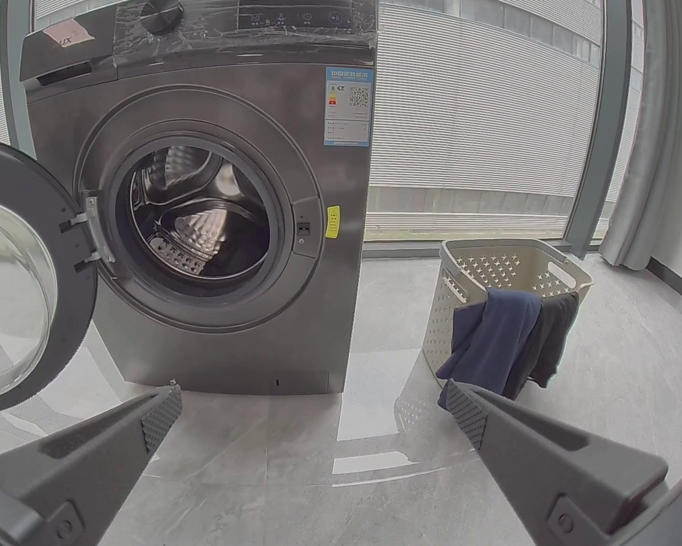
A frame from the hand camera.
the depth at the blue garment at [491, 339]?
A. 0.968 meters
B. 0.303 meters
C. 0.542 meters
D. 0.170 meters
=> C.
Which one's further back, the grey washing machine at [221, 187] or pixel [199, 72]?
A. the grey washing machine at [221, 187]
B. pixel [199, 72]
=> A.
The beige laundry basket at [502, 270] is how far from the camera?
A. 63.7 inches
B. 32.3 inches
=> B.
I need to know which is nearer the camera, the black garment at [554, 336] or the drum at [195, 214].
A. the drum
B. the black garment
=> B.
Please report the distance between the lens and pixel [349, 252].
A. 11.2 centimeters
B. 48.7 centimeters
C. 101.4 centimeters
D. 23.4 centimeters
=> B.
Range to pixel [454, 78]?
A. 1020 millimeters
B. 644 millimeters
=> A.
